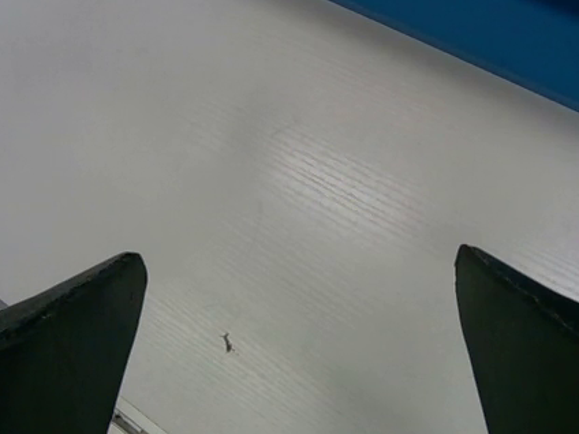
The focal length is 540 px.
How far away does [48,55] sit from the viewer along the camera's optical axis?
0.44m

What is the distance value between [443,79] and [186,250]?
0.21 m

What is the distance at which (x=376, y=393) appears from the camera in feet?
1.08

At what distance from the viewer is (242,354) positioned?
0.36 metres

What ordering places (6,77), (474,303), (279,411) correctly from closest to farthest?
(474,303) < (279,411) < (6,77)

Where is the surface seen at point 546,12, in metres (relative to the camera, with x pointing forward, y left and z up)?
(0.332, -0.166, 0.132)

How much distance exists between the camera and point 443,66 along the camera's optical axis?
1.154ft

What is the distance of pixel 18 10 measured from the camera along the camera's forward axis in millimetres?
454

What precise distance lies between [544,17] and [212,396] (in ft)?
1.07

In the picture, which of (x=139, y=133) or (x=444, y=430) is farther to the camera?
(x=139, y=133)

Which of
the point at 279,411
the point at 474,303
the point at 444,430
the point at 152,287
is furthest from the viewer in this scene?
the point at 152,287

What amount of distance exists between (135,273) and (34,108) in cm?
34.6

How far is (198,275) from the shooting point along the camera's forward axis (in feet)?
1.22

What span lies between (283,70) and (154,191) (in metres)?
0.13

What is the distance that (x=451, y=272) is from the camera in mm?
329

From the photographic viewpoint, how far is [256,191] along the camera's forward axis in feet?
1.22

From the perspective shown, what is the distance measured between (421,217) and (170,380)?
19.7 centimetres

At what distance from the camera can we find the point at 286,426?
13.44 inches

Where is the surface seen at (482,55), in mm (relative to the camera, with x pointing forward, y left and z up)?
(339, -125, 105)

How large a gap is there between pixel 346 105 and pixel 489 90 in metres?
0.10

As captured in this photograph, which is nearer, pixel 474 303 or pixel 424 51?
pixel 474 303

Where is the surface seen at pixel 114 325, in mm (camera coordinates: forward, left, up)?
(129, 41, -25)

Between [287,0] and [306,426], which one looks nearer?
[306,426]
